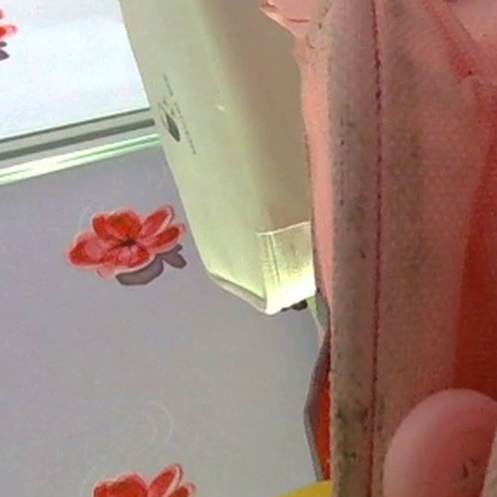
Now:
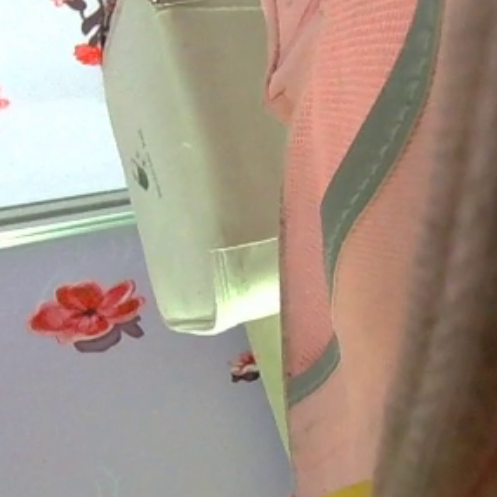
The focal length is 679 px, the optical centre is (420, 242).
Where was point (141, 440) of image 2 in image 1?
[192, 374]
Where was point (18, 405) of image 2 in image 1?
[65, 343]
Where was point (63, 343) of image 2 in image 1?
[105, 276]
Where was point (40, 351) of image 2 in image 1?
[82, 286]
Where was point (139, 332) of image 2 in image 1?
[182, 262]
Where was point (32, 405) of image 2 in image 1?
[79, 342]
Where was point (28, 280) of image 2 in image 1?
[62, 211]
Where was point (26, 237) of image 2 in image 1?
[55, 164]
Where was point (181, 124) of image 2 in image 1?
[213, 82]
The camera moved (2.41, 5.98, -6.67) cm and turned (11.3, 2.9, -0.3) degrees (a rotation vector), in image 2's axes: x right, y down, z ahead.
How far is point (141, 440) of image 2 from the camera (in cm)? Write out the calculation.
Match in image 1: (192, 374)
Lens distortion: small
Without the rotation = (192, 374) rotated by (-11.3, -2.9, 0.3) degrees = (136, 523)
Shift in y = 523 - 440 = 83 px
Pixels from centre = 523 - 242 = 281 px
Depth = (focal length × move down - pixels from centre × move ahead) / shift = (679 × 5.98 - 281 × (-6.67)) / 83 = (4060.42 - (-1874.27)) / 83 = 5934.69 / 83 = 71.5 cm
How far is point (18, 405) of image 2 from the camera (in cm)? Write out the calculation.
Match in image 1: (65, 343)
Lens distortion: too large to triangulate
Depth ≈ 69.8 cm
